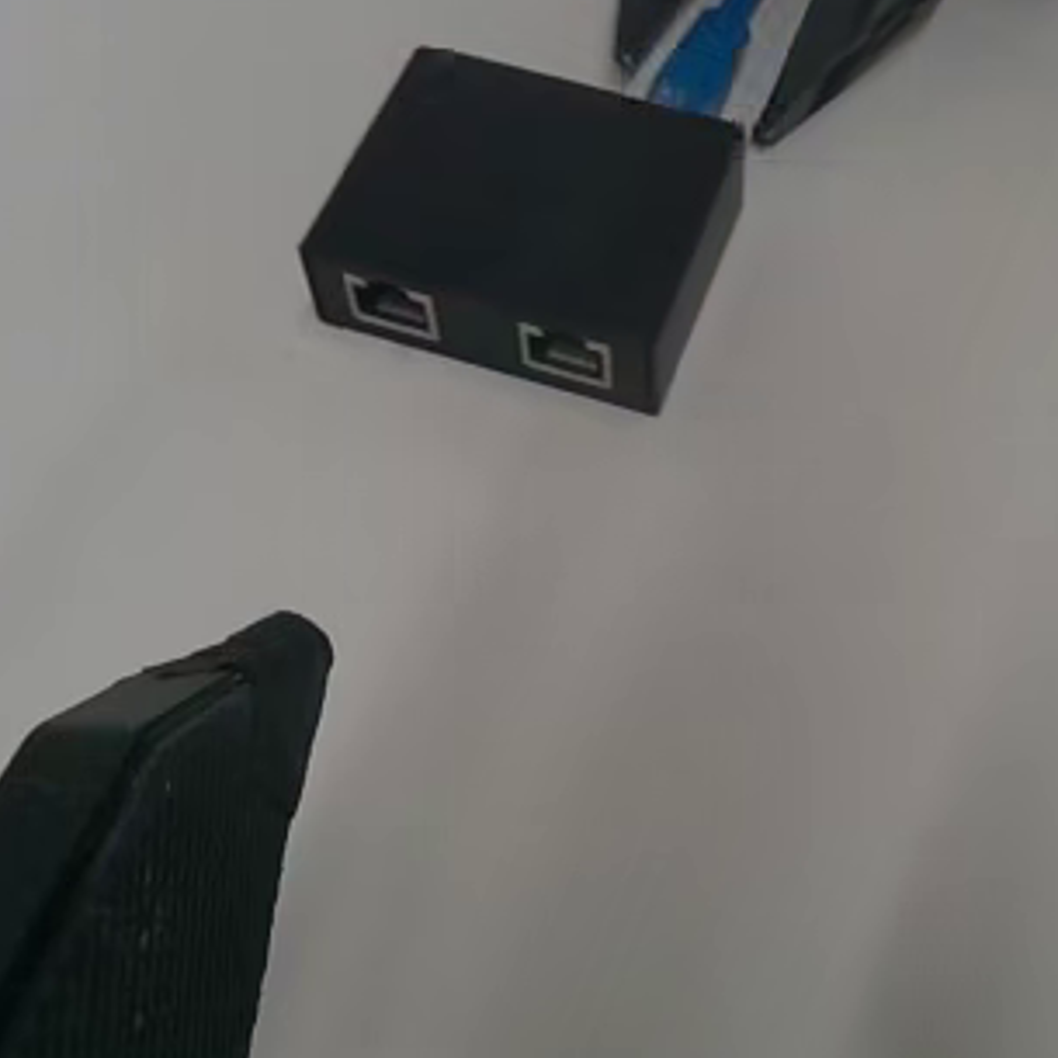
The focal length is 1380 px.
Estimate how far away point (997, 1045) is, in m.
0.164
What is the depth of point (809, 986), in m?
0.167
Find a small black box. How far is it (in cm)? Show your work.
Position in the image: (525, 227)
Opposite edges: (480, 366), (563, 79)
Span in pixels = sqrt((563 - 480)**2 + (366 - 79)**2) = 299 px
True span ~ 4.7 cm
Depth = focal length * true span / span in pixels = 1380 * 4.7 / 299 = 21.7 cm
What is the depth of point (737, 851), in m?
0.174
